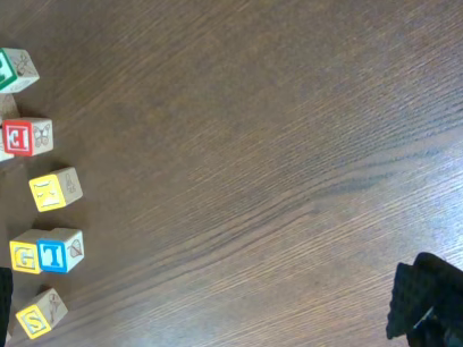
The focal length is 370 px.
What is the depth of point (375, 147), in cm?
27.8
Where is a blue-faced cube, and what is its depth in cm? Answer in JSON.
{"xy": [61, 250], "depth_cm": 33.3}
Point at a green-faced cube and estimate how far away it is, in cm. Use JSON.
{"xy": [8, 68], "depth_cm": 31.5}
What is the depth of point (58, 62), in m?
0.34
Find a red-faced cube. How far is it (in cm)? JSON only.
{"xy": [28, 130], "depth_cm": 32.1}
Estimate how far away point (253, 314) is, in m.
0.33
